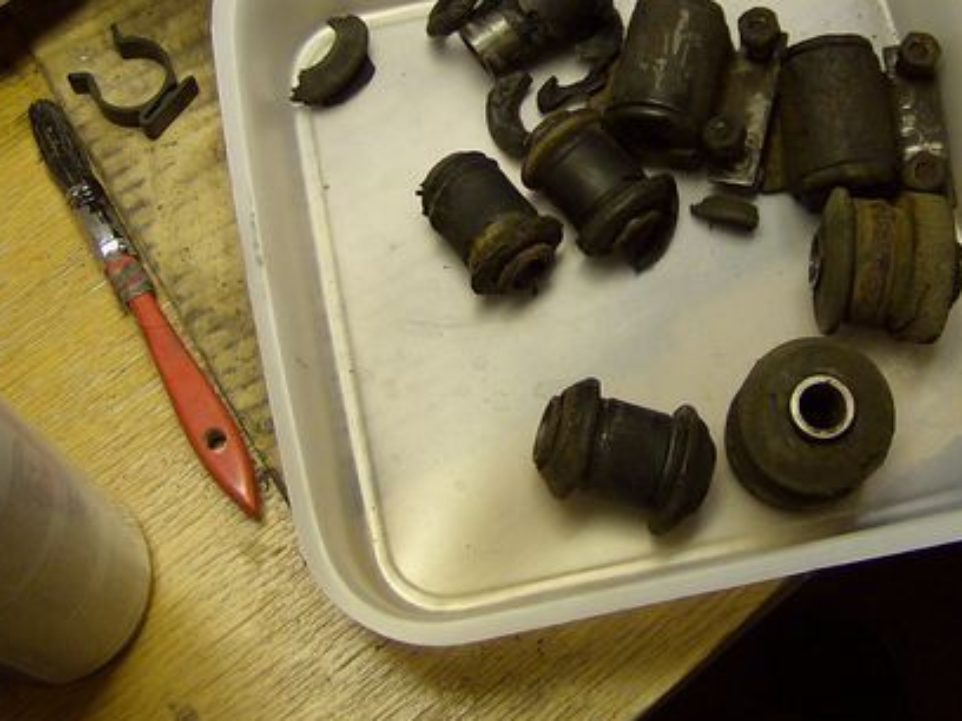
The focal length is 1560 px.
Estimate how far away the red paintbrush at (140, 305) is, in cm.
59.2
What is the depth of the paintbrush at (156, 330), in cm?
59.2
